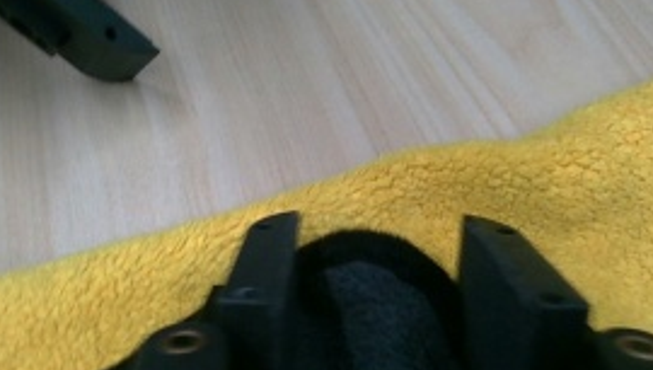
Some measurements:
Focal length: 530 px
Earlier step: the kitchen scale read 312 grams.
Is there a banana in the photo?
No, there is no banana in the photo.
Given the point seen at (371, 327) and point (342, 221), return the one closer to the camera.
The point seen at (371, 327)
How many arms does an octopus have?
Eight arms
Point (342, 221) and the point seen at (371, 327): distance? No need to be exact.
Approximately 3 centimetres
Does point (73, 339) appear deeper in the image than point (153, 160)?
No
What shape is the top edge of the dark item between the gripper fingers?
A rounded arch
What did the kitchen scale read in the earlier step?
The kitchen scale read 312 grams.
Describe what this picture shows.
A fuzzy yellow cloth lies on a pale wood-grain surface, with black gripper fingers and a dark rounded item at the bottom and another dark part at the top left.
